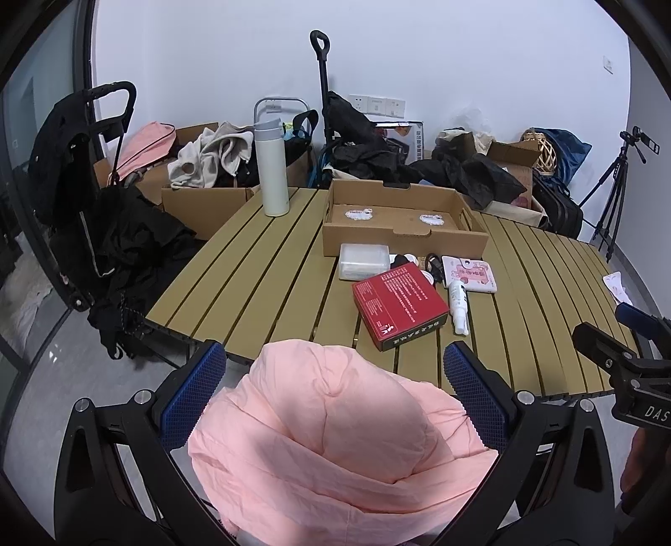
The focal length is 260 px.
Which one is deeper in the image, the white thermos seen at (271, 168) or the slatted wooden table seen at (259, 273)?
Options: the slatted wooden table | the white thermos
the white thermos
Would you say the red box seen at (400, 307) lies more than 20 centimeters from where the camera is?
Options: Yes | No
Yes
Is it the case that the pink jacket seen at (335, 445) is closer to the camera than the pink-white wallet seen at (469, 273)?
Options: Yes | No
Yes
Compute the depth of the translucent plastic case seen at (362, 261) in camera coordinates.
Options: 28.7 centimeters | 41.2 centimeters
41.2 centimeters
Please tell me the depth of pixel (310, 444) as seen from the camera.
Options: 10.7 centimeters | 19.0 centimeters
19.0 centimeters
